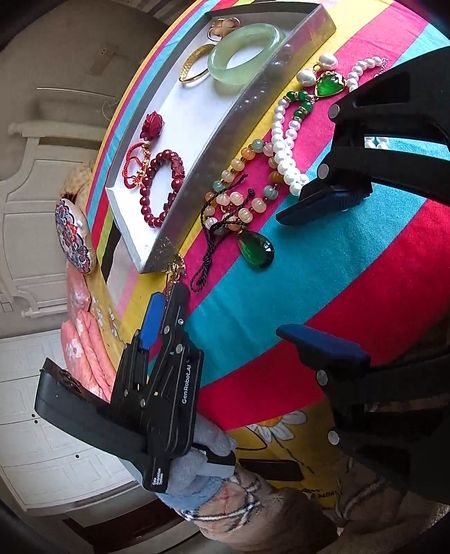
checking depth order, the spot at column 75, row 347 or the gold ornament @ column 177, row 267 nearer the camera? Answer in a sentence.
That would be the gold ornament @ column 177, row 267.

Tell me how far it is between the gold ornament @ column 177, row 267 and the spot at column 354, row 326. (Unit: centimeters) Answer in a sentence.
The distance is about 15.4 cm.

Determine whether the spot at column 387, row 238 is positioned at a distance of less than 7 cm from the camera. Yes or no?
no

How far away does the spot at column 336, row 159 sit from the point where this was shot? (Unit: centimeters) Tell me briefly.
Somewhere near 6.4 cm.

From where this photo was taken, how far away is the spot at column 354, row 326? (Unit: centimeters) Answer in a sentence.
Its depth is about 10.5 cm.

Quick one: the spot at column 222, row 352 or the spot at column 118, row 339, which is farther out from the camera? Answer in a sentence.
The spot at column 118, row 339 is the more distant one.

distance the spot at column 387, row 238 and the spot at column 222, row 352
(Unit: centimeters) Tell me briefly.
Somewhere around 15.2 cm.

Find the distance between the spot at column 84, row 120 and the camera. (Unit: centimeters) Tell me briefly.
Close to 63.8 cm.

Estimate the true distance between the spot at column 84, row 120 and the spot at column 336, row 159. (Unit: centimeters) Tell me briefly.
Straight line: 116.5 cm.

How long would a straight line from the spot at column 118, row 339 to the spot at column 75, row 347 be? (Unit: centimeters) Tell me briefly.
42.0 cm

